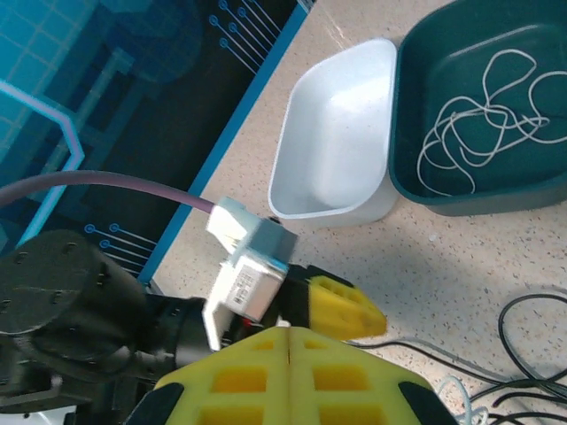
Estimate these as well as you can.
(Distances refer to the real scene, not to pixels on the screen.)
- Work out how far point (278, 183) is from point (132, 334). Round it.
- 29 centimeters
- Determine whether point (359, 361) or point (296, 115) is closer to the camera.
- point (359, 361)
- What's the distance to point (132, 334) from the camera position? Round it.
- 21 centimeters
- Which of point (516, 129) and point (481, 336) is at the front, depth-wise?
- point (481, 336)
